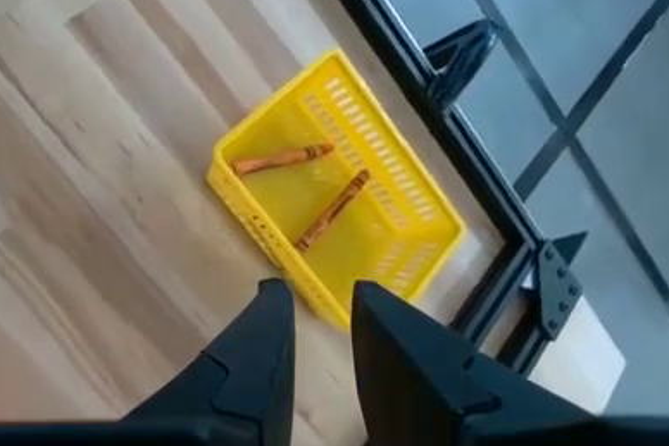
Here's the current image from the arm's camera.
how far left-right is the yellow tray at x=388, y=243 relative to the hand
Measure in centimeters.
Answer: 6.9 cm to the right, approximately.
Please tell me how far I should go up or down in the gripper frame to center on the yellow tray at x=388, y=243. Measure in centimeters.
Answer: It's 11.1 cm down.
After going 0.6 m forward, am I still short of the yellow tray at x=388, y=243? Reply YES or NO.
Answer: NO
